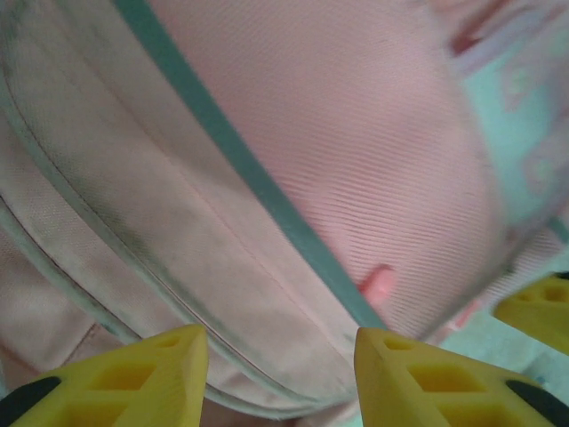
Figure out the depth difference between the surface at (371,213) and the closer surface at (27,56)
by 50 mm

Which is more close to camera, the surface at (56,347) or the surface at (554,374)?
The closer one is the surface at (56,347).

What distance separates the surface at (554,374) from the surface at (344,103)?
Looks like 533 mm.

